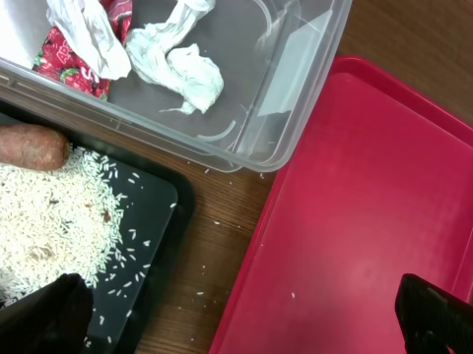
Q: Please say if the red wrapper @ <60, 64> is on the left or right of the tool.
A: left
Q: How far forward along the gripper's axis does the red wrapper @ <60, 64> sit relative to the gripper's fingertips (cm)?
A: 18.7 cm
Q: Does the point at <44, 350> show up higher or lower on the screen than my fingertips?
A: lower
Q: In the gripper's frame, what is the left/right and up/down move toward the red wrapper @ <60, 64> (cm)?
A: 14.2 cm left, 4.3 cm up
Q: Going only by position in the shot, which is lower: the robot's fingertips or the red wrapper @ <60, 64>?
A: the robot's fingertips
